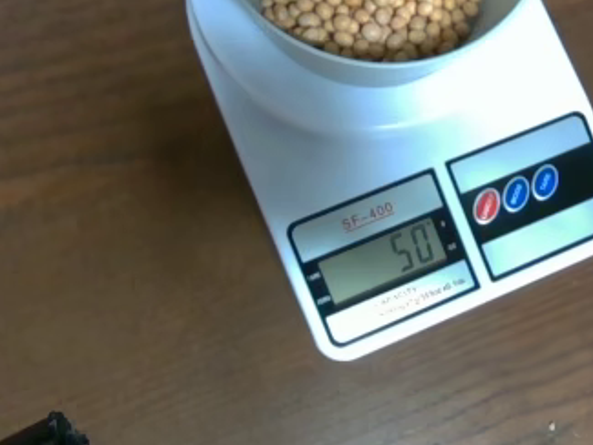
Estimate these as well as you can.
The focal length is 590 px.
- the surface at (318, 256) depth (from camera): 24.6 cm
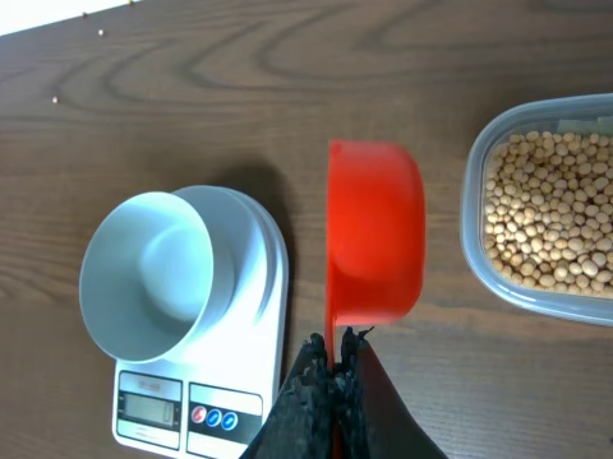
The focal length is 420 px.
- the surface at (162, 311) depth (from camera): 33.6 cm
